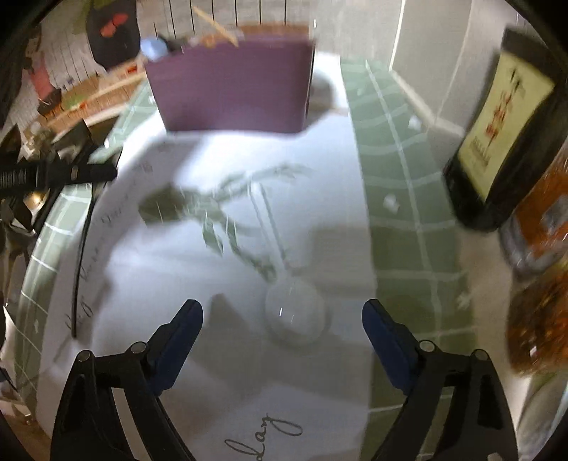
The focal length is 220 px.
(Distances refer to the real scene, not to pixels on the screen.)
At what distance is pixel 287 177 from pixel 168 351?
6.60 inches

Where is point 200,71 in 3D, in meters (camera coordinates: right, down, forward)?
(-0.083, -0.169, 0.156)

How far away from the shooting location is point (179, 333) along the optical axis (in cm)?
8.1

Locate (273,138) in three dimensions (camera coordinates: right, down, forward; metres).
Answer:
(-0.010, -0.113, 0.222)

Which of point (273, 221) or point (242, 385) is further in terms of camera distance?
point (273, 221)

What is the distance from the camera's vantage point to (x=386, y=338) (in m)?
0.081

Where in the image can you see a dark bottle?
[497,142]

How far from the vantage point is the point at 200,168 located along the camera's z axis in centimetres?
20.0

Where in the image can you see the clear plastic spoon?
(295,316)

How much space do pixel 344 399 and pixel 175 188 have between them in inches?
8.71

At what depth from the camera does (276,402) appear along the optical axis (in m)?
0.107

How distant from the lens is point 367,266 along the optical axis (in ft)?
0.493

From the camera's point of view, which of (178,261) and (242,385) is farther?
(178,261)

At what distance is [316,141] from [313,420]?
0.824 feet

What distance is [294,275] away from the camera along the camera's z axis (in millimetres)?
148

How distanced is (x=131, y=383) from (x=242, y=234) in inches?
5.08

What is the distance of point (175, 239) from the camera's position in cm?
16.1

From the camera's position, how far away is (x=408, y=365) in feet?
0.198

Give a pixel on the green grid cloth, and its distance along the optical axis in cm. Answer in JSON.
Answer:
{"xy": [401, 227], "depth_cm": 16.7}

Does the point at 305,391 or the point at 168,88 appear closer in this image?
the point at 305,391
